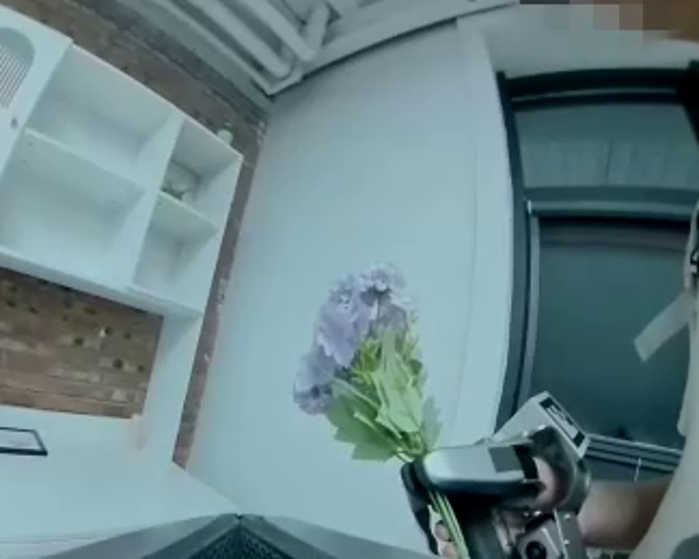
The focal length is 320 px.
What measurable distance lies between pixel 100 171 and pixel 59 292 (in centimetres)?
43.5

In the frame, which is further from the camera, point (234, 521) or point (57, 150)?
point (57, 150)

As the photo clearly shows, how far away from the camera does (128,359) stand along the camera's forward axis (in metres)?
0.986

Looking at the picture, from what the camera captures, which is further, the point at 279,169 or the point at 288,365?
the point at 279,169

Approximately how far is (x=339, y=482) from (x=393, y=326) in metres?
0.880

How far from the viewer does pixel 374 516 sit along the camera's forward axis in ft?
2.676

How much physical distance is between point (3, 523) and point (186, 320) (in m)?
0.832

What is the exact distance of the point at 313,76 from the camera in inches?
68.65

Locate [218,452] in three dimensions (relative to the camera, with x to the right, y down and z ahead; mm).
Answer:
(-501, 700, 1120)

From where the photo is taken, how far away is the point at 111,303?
3.121ft

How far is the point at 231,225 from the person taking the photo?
59.51 inches

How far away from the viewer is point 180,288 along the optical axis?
1.067 metres

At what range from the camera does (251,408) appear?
1.138 meters

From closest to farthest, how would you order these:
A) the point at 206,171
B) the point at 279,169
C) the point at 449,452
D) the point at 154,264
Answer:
1. the point at 449,452
2. the point at 154,264
3. the point at 206,171
4. the point at 279,169

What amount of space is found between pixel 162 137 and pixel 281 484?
1.252 meters

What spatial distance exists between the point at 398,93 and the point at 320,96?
44.3 cm

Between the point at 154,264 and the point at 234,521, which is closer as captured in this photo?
the point at 234,521

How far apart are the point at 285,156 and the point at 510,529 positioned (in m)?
1.643

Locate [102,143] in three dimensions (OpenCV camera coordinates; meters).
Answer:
(-0.791, -0.529, 0.910)

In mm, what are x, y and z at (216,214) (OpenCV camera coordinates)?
(-455, -249, 1117)

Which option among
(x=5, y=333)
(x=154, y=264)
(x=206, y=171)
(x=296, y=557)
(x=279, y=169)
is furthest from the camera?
(x=279, y=169)

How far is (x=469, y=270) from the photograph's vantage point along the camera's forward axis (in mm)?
1007

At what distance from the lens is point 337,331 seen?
0.227 m
